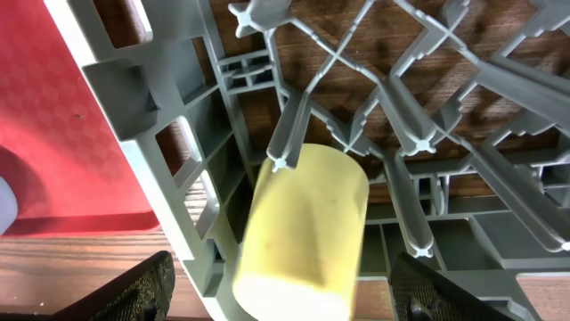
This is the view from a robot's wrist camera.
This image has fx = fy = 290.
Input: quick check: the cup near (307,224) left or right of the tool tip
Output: Right.
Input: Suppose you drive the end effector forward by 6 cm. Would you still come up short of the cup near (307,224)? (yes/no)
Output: No.
